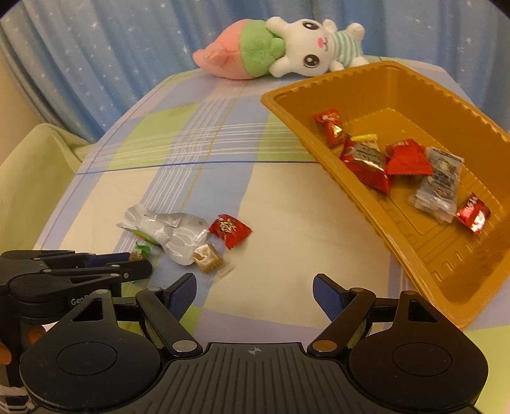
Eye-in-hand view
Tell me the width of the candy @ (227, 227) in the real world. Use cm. The true width of the candy @ (227, 227) is 3.0 cm.
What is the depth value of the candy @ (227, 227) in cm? Along the camera's viewing axis, the candy @ (227, 227) is 21.5 cm out.
